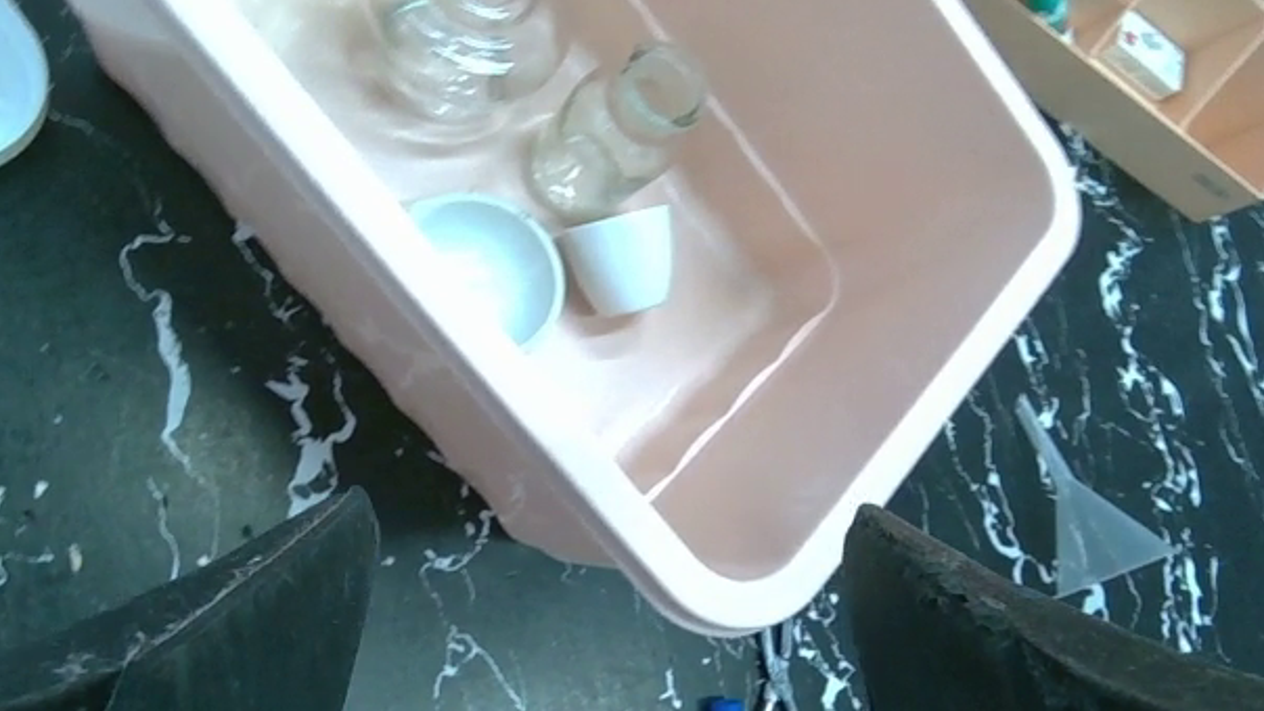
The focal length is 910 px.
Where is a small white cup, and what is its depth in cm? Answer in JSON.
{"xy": [616, 247], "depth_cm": 34.4}
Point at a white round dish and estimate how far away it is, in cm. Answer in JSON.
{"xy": [492, 241], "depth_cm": 34.3}
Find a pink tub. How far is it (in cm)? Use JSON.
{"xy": [672, 444], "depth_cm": 35.6}
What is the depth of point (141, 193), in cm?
30.8
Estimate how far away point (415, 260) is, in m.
0.195
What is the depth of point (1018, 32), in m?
0.493
